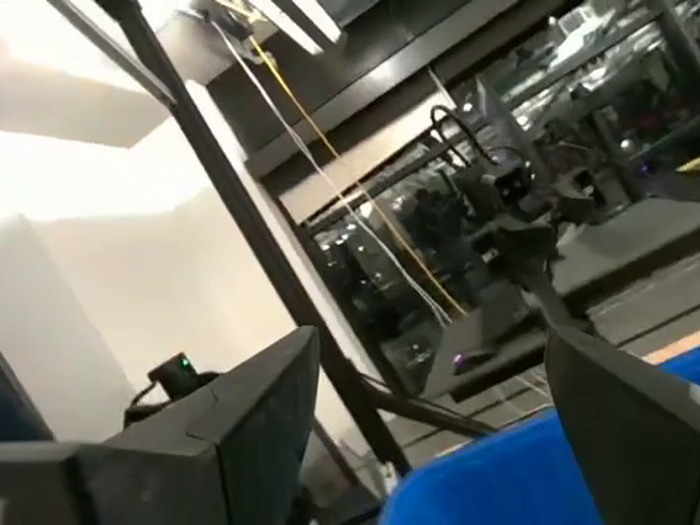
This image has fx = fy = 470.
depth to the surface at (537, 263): 0.5 metres
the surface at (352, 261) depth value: 4.2 metres
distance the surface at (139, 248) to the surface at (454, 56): 2.9 metres
